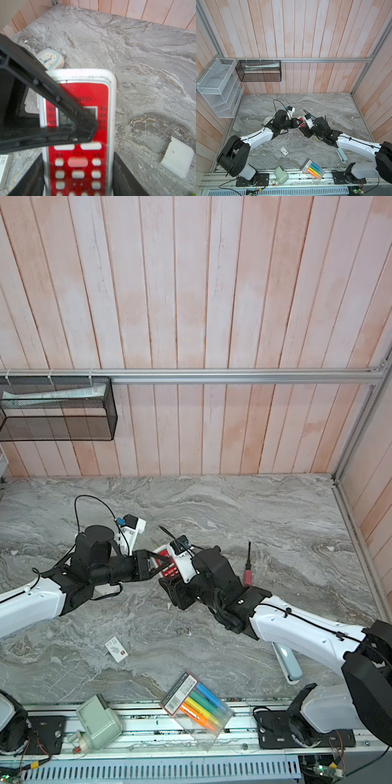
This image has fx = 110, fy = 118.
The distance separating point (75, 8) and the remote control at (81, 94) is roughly 24 inches.
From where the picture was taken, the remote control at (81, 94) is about 3 inches away.
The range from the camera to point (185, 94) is 11 inches.
